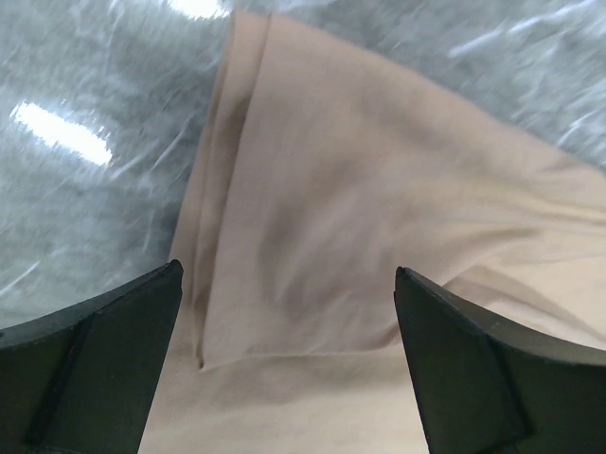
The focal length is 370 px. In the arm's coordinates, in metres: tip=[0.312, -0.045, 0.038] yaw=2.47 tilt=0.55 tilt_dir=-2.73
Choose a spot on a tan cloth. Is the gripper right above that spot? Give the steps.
Tan cloth: at (344, 170)
Going straight down, the gripper lands at: (272, 243)
Gap right in the picture: about 0.033 m
Gap up in the picture: about 0.034 m
Picture right, in the arm's axes = (cos(yaw), sin(yaw)) = (cos(2.47), sin(2.47)) = (-0.783, 0.622)
Picture up, in the arm's axes = (-sin(yaw), cos(yaw)) = (-0.622, -0.783)
Move = gap right * picture right + gap up * picture up = 0.033 * (-0.783, 0.622) + 0.034 * (-0.622, -0.783) = (-0.047, -0.006) m
New position = tip + move = (0.312, -0.045) + (-0.047, -0.006) = (0.265, -0.051) m
Length of the move = sqrt((-0.047)^2 + (-0.006)^2) = 0.047 m
Lined up (within 0.02 m)? 0.047 >= 0.02, so no
